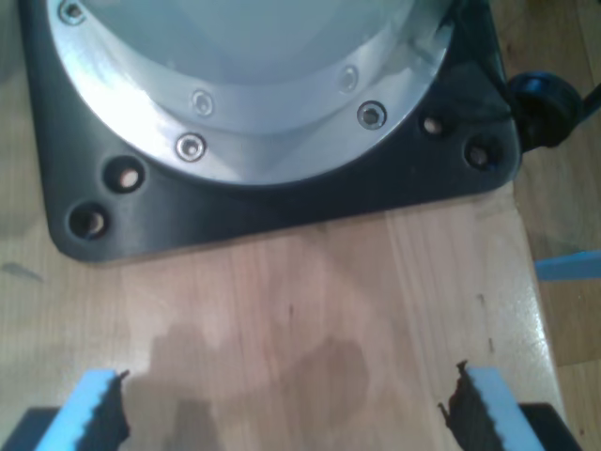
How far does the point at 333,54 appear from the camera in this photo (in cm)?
9.7

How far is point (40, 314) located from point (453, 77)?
0.142 m

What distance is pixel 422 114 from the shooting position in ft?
0.540

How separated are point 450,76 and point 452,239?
0.050 metres

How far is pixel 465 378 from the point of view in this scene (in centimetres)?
12.2

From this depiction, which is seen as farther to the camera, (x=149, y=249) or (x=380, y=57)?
(x=149, y=249)

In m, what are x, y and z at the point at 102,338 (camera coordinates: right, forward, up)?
(-0.061, 0.176, -0.033)

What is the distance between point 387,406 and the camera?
176 millimetres

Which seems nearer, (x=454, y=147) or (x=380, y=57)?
(x=380, y=57)

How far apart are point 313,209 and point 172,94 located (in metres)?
0.058

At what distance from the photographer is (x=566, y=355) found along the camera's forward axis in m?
0.949

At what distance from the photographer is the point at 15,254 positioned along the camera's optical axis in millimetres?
178

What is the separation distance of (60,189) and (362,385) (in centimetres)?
11.0

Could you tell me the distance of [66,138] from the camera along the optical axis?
0.579 feet

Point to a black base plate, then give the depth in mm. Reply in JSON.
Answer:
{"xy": [283, 208], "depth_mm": 163}

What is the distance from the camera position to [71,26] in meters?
0.167

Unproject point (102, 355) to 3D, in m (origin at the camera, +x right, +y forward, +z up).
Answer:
(-0.060, 0.175, -0.038)
